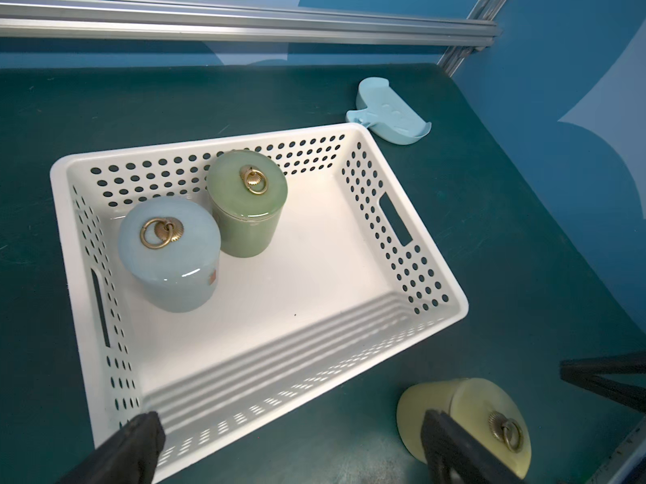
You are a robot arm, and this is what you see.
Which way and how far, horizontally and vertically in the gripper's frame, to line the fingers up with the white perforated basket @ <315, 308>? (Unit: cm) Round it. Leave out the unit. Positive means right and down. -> 3, 10
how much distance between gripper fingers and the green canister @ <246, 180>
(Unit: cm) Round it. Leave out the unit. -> 20
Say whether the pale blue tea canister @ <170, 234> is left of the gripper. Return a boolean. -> true
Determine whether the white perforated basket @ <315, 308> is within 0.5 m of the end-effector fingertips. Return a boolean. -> true
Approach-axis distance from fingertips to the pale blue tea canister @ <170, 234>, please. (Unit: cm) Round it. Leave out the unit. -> 14
